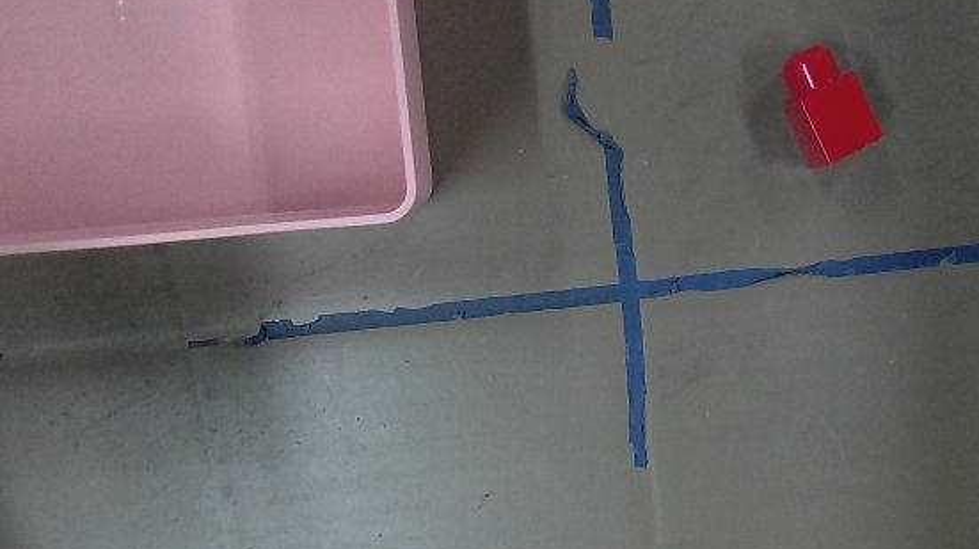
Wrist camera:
**please estimate depth for the red block at 830,103
No need to be exact.**
414 mm

**Give me a length estimate for the red block at 830,103. No need to be exact.**
58 mm

